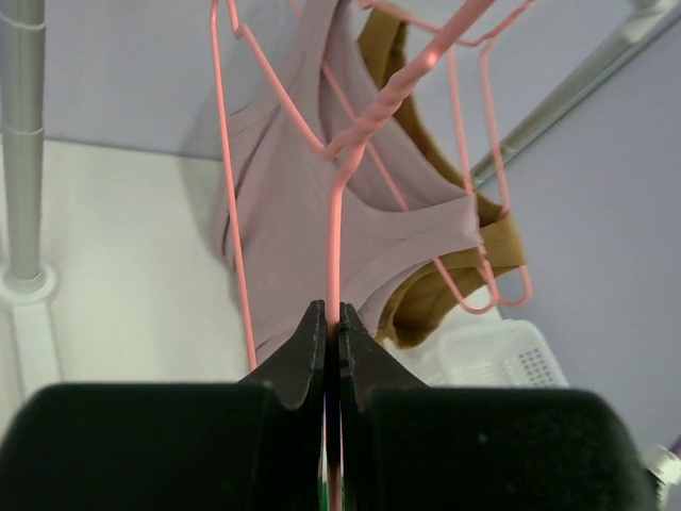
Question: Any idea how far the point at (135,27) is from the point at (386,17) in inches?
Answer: 11.3 inches

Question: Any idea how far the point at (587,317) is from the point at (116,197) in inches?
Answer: 33.6 inches

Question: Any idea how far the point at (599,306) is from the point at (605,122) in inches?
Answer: 13.7 inches

